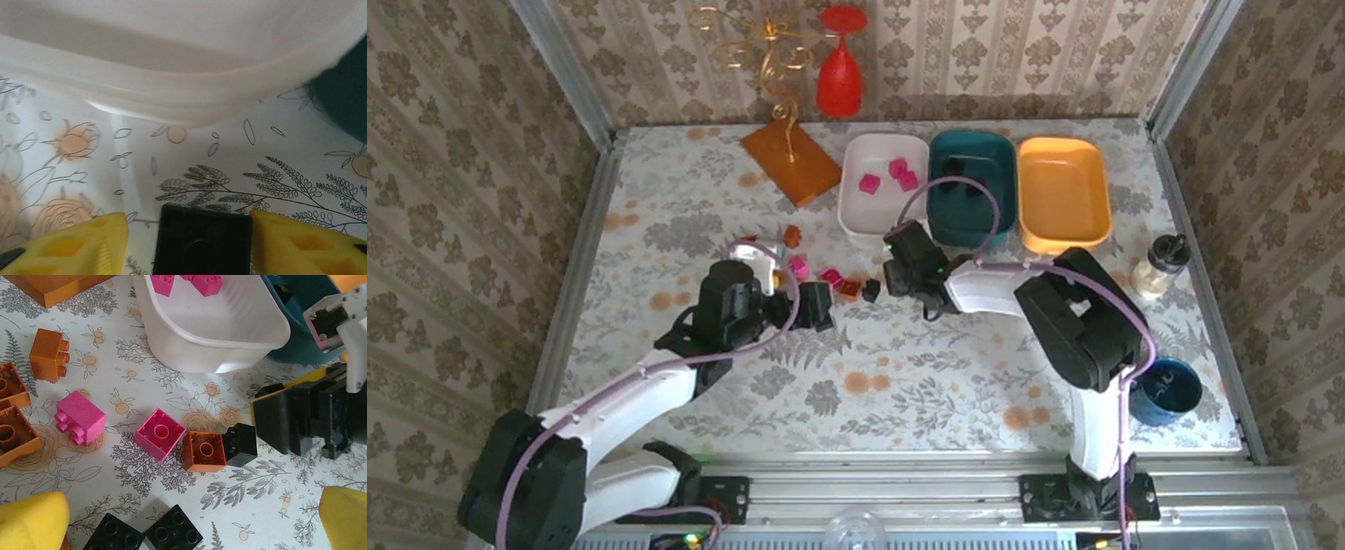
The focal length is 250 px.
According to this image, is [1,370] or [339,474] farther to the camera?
[339,474]

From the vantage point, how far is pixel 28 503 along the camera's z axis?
0.274 ft

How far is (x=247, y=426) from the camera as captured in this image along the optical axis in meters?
0.236

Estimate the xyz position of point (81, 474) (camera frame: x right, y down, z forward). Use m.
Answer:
(-0.079, 0.048, 0.198)

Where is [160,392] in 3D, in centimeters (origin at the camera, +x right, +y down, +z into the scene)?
(-2.3, -2.0, 26.1)

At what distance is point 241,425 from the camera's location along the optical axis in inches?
9.22

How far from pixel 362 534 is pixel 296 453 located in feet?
0.522

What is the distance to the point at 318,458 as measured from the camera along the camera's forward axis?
0.290 m

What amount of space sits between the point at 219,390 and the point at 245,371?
0.056 metres

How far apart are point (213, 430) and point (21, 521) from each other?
0.203 metres

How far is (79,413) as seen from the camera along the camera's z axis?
0.188 metres

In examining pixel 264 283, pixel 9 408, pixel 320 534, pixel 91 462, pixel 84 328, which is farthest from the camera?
pixel 264 283

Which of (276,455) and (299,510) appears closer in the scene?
(299,510)

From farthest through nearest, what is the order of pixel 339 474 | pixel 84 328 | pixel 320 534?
pixel 339 474, pixel 84 328, pixel 320 534

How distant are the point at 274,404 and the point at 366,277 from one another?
1.583ft

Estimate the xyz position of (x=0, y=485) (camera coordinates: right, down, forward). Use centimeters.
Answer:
(-12.7, 5.1, 17.7)

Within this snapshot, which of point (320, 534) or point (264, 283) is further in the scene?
point (264, 283)

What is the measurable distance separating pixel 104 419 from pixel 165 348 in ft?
0.314

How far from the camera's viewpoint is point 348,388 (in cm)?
19.1

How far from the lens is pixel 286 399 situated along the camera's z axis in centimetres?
20.9

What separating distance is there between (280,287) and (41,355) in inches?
14.24

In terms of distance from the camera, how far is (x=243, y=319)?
34.7 cm

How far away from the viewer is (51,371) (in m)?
0.215
